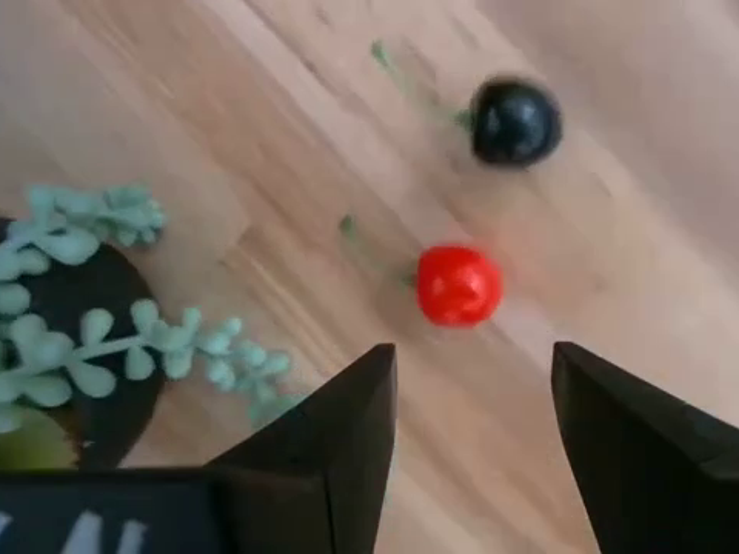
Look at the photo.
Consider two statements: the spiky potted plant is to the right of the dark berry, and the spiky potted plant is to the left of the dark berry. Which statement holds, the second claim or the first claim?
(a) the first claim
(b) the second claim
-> (b)
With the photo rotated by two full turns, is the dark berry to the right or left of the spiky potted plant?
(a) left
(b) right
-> (b)
